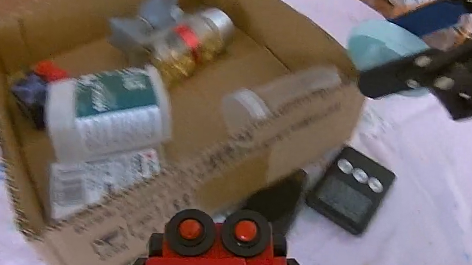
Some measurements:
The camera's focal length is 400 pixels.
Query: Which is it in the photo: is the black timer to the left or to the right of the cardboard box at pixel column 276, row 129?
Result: Right
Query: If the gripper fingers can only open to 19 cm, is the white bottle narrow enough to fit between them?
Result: Yes
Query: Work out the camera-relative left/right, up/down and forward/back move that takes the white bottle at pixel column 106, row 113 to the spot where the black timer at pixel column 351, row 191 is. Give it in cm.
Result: Right 17.2 cm / down 5.2 cm / forward 4.1 cm
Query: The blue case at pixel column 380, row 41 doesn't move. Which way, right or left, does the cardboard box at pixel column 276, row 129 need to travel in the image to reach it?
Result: Right
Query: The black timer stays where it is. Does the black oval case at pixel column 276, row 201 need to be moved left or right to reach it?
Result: Right
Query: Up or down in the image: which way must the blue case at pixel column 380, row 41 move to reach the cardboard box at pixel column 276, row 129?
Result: Down
